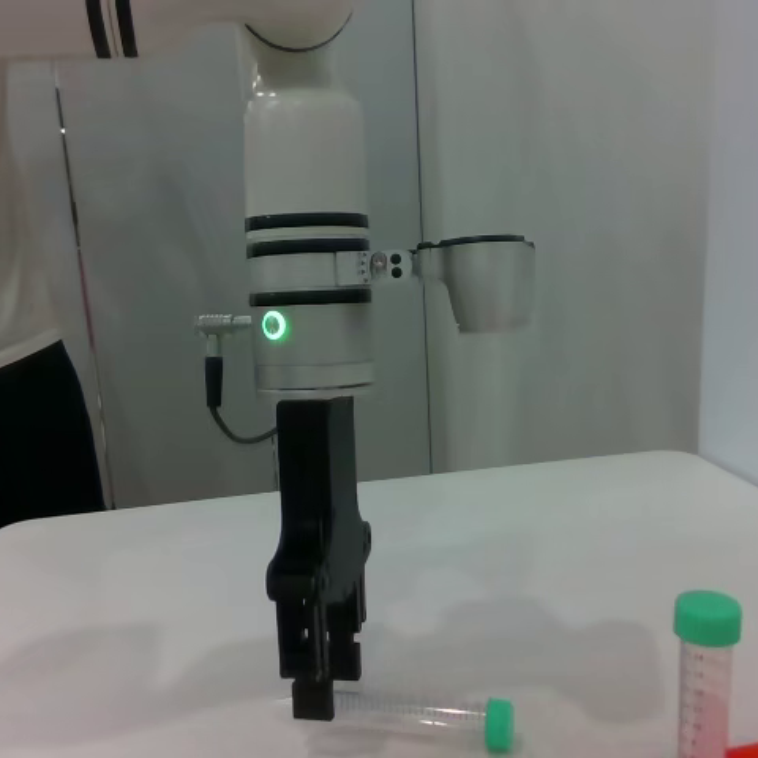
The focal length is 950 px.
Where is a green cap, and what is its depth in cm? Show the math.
Location: (708, 616)
Edge pixels: (675, 619), (741, 619)
Size in the image = 741 - 675 = 66 px
True size ~ 2.1 cm
Distance from the camera = focal length * true size / size in the image = 950 * 2.1 / 66 = 30.2 cm
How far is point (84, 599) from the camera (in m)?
0.625
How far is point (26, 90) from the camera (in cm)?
194.4
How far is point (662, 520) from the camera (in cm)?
75.5
